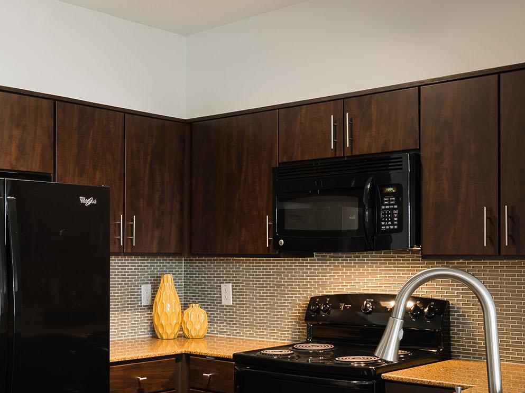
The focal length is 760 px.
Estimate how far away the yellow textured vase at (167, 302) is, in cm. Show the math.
Edges: (166, 273), (166, 339)
Physical size ~ 37.4 cm
Size in the image = 339 - 273 = 66 px
Depth = focal length * physical size / size in the image = 760 * 37.4 / 66 = 430.7 cm
